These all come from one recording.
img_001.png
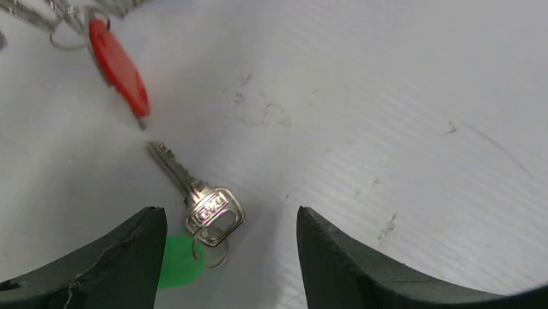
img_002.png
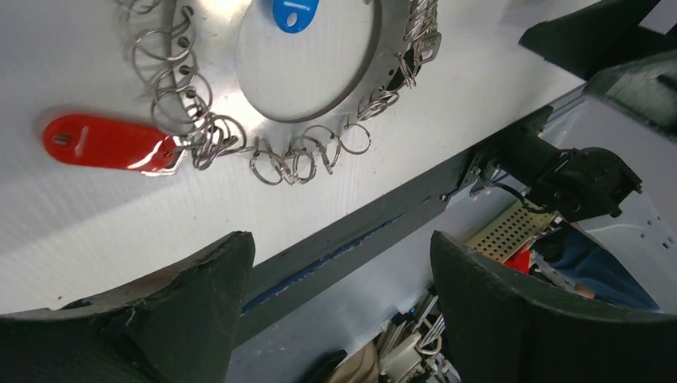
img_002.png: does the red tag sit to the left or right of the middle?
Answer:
left
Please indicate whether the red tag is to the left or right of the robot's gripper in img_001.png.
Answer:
left
